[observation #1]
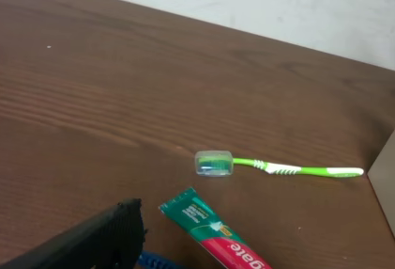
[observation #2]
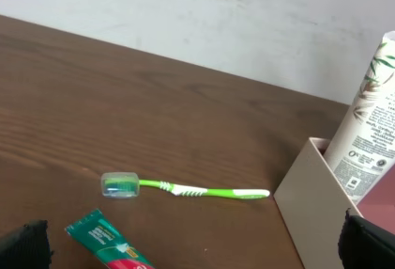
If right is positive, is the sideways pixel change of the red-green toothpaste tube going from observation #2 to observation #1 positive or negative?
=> positive
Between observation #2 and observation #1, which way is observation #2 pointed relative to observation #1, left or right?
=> right
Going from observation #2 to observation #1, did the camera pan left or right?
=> left
